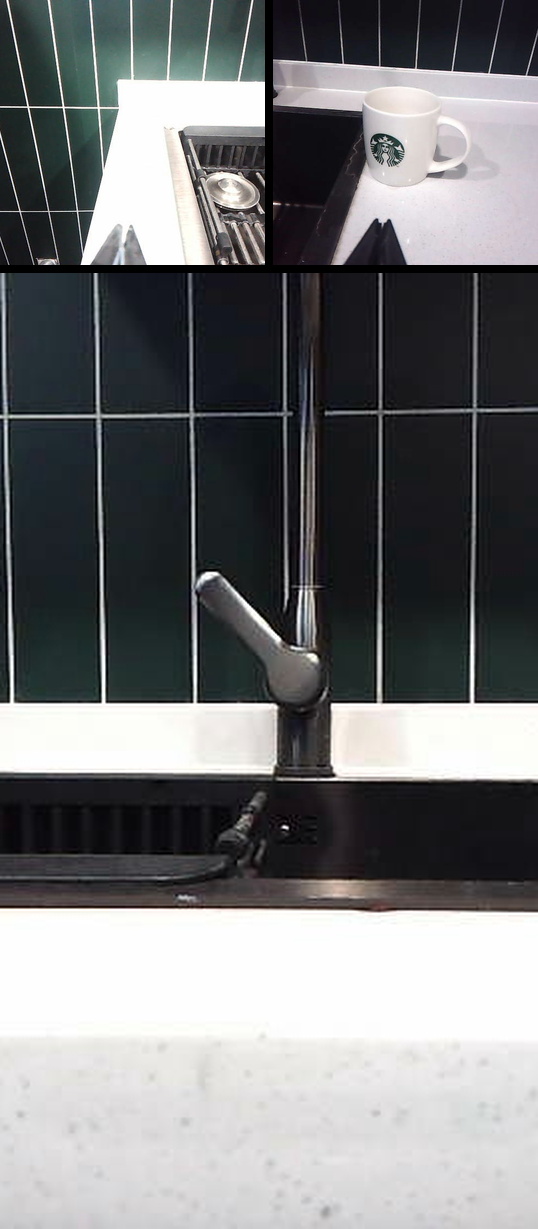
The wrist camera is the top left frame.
Is the drain rack seen at (255, 221) further left than the gripper is? Answer in JSON.
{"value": false}
how far till the fingertips are even with the drain rack seen at (255, 221)
Report lengths in inches. Answer in JSON.
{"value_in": 7.0}
